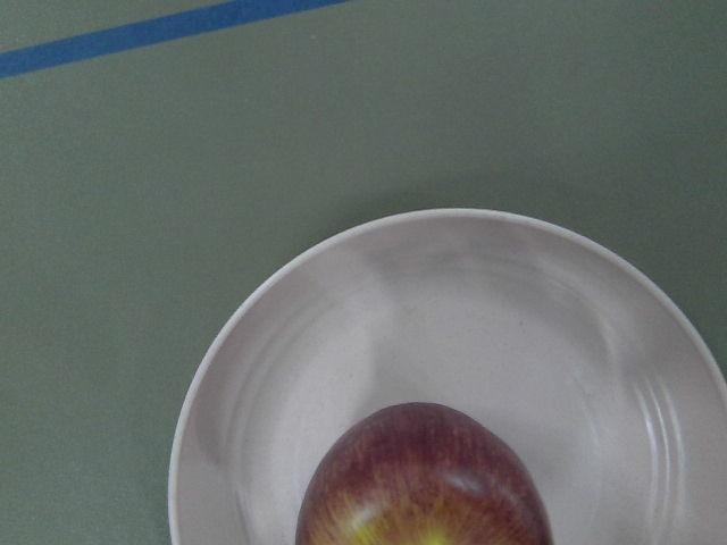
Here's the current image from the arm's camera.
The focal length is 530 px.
> Point [483, 525] is how far from the camera, in cm? Answer in a sentence.
The camera is 13.4cm from point [483, 525].
> Which one is closer up, the plate seen at [454, 308] or the apple seen at [420, 483]? Answer in a sentence.
That would be the apple.
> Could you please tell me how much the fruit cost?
I can't tell from the photo.
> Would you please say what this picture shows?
It shows a red and yellow apple on a pale, round dish, seen from above and partly cut off by the bottom of the picture.
> Estimate the true distance between point [436, 183] and the plate seen at [454, 308]. (in cm) Tell me briefly.
roughly 5.0cm
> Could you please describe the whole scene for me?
A pale pinkish dish holding a red apple with yellow streaks sits on a plain grey-green surface. Both are partly cut off by the bottom edge of the photo. A strip of blue runs across the surface at the top left.
> Give an estimate of the distance between point [483, 525] and point [436, 168]. (in cm) Tell me briefly.
Straight line: 12.9cm.
